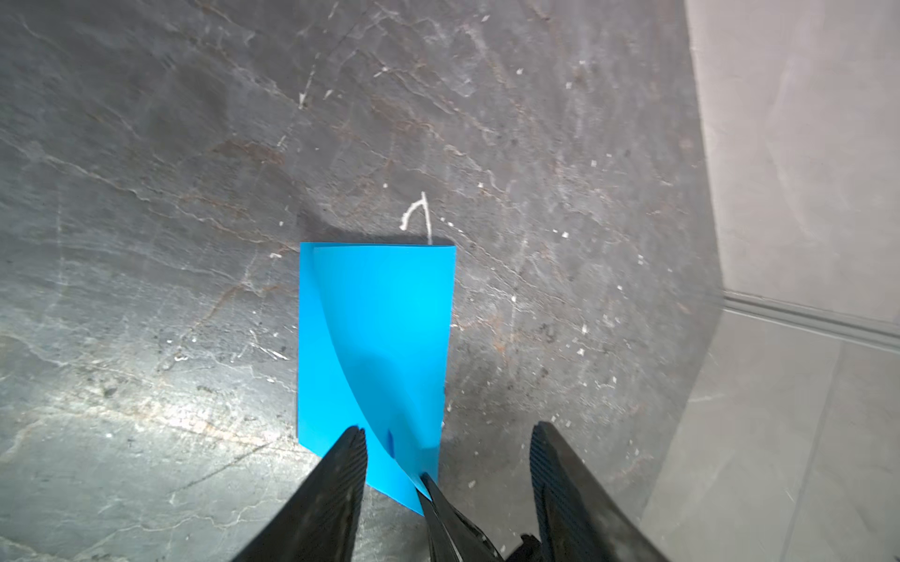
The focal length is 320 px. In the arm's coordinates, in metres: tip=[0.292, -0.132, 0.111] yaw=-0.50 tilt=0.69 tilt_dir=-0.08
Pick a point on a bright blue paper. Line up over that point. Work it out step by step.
Bright blue paper: pixel (373, 291)
Going straight down, the gripper lands at: (334, 335)
Error right in the image ≈ 0.024 m
Error up in the image ≈ 0.019 m
Image right, in the arm's axes = (cos(yaw), sin(yaw)) = (cos(-0.50), sin(-0.50)) = (0.878, -0.479)
Image up, in the arm's axes = (-sin(yaw), cos(yaw)) = (0.479, 0.878)
Move = error right × image right + error up × image up = 0.024 × (0.878, -0.479) + 0.019 × (0.479, 0.878) = (0.030, 0.005) m
Target = tip + move = (0.292, -0.132) + (0.030, 0.005) = (0.322, -0.127) m
Distance to move = √(0.030² + 0.005²) = 0.030 m
Lined up before moving (within 0.02 m)? 0.030 ≥ 0.02, so no
